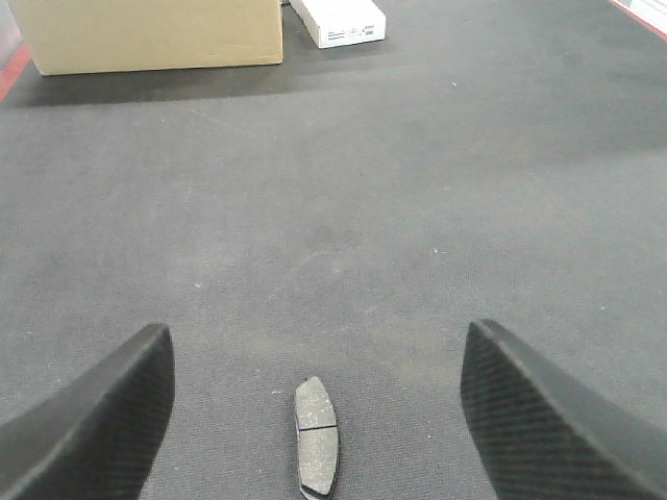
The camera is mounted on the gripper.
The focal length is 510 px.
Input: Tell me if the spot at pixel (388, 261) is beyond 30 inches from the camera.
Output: Nope.
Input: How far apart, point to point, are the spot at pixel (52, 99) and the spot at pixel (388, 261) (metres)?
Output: 0.668 metres.
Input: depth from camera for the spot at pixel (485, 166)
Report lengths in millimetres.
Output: 712 millimetres.
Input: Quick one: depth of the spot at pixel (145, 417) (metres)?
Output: 0.101 metres.
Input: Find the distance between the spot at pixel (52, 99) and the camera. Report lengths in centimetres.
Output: 88.8 centimetres.
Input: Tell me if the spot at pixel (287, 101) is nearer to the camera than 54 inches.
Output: Yep.
